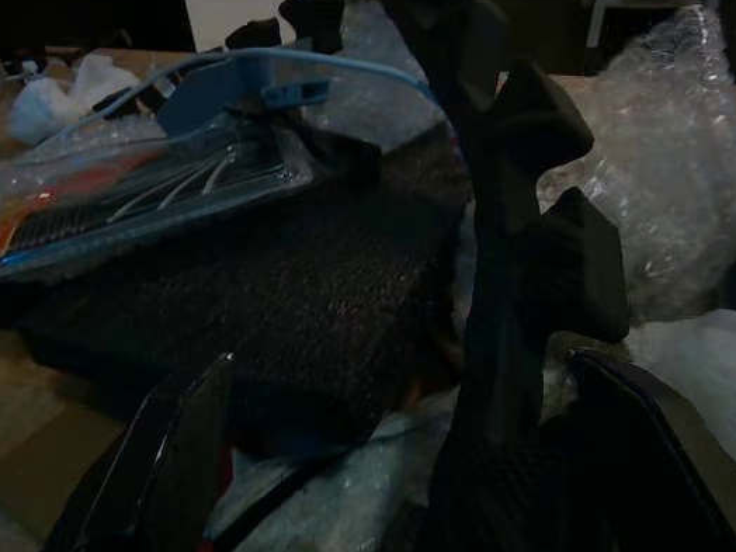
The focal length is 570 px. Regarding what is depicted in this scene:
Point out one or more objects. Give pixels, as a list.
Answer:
- toothed strip (514,254)

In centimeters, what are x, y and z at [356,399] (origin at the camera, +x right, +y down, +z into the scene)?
(-0.3, 3.3, 15.2)

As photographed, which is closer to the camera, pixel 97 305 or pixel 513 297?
pixel 513 297

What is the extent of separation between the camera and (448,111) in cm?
20.3

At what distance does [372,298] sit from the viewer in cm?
18.2

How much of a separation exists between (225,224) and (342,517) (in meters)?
0.128

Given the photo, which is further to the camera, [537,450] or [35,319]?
[35,319]

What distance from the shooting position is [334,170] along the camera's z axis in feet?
0.844

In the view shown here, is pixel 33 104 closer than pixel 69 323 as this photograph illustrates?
No

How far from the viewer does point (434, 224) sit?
21.7 centimetres

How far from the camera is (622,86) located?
199 mm

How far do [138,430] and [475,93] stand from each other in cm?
16.0

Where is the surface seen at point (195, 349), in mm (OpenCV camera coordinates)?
(-54, 23, 179)

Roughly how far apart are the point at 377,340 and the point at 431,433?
3.8cm

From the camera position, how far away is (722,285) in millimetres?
169

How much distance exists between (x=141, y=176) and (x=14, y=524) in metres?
0.148

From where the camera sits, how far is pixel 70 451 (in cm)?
20.2

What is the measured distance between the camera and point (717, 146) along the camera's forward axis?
0.170 metres
